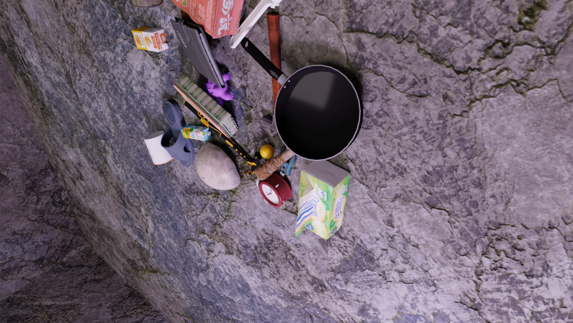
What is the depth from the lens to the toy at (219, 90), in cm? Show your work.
Edges: (222, 74), (232, 99)
Actual span parallel to the image plane ~ 7.6 cm
Apparent span = sqrt((232 - 222)**2 + (99 - 74)**2) = 27 px
Focal length ~ 410 px
Depth = focal length * actual span / apparent span = 410 * 7.6 / 27 = 115.4 cm
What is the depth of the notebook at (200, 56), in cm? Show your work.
Edges: (182, 19), (218, 85)
Actual span parallel to the image plane ~ 19.7 cm
Apparent span = sqrt((218 - 182)**2 + (85 - 19)**2) = 75 px
Depth = focal length * actual span / apparent span = 410 * 19.7 / 75 = 107.7 cm
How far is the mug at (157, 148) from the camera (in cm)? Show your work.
Edges: (153, 132), (163, 163)
Actual span parallel to the image plane ~ 12.4 cm
Apparent span = sqrt((163 - 153)**2 + (163 - 132)**2) = 33 px
Depth = focal length * actual span / apparent span = 410 * 12.4 / 33 = 154.1 cm
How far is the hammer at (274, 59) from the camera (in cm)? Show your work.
Edges: (275, 12), (269, 126)
Actual span parallel to the image plane ~ 27.6 cm
Apparent span = sqrt((275 - 269)**2 + (126 - 12)**2) = 114 px
Depth = focal length * actual span / apparent span = 410 * 27.6 / 114 = 99.3 cm
